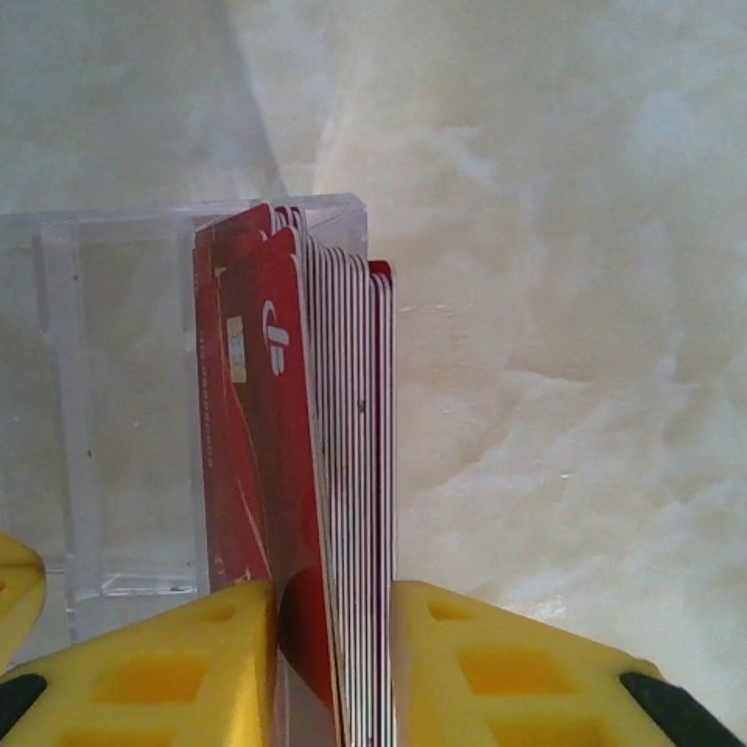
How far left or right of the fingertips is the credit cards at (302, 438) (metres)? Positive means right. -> -0.005
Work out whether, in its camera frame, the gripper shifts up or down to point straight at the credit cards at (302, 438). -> up
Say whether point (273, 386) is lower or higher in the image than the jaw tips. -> higher
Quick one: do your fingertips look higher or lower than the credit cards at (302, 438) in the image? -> lower
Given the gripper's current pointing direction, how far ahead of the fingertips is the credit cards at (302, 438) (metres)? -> 0.007
